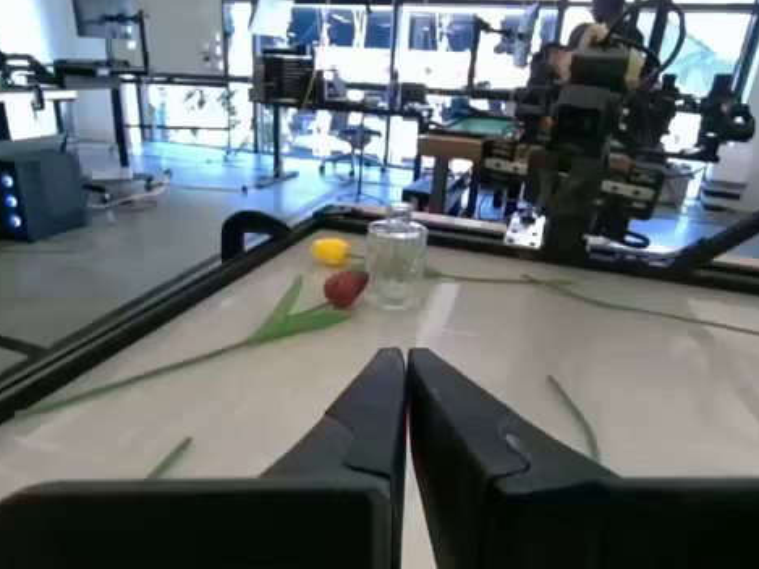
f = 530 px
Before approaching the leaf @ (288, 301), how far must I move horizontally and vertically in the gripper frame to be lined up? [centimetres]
It's 8.0 cm left and 14.3 cm down in the gripper's frame.
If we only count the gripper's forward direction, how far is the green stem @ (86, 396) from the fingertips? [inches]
About 9.7 in.
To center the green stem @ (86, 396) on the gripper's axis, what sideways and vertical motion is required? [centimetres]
Move 21.6 cm left and 16.1 cm down.
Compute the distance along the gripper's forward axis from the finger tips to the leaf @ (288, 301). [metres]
0.396 m from the fingertips.
